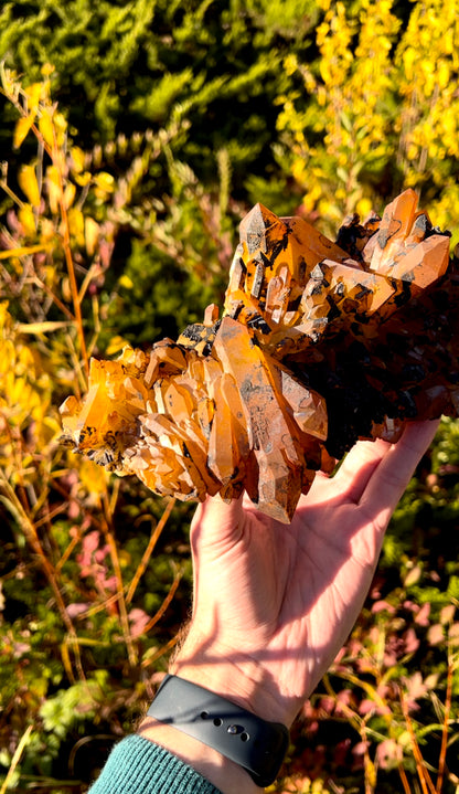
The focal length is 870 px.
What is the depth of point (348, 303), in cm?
38.1
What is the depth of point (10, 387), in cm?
47.7
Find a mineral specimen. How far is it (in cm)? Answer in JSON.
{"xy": [286, 362], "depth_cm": 38.4}
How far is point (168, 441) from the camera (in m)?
0.364
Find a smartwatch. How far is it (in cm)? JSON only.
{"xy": [223, 727], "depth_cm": 43.2}
